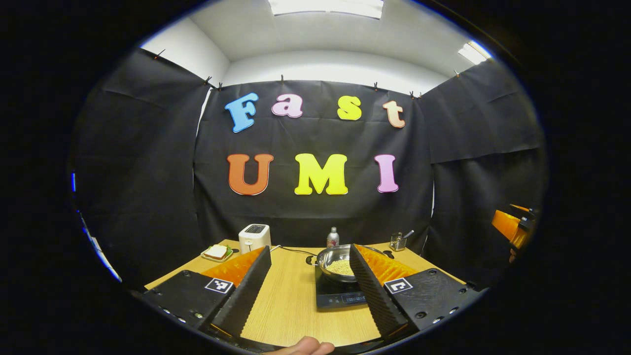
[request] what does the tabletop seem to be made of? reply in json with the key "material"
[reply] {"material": "wood"}
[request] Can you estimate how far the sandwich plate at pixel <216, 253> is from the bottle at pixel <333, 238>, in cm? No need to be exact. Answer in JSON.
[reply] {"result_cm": 57}
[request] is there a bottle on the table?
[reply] yes, there's a bottle standing on the table.
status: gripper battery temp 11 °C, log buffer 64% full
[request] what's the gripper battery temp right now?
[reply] the gripper battery temp is 11 °C.
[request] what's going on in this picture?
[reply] a fisheye view shows a gripper over a table with a pan on a cooktop, a white appliance and a bottle, with colorful letters on a black curtain behind.
